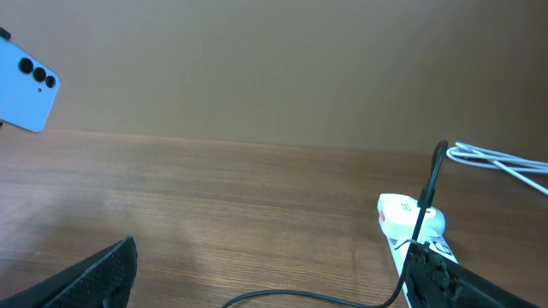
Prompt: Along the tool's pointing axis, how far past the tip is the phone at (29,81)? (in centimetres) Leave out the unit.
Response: 20.5

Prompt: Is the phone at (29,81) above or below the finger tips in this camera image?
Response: above

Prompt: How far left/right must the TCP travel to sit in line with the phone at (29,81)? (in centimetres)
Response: left by 24.2

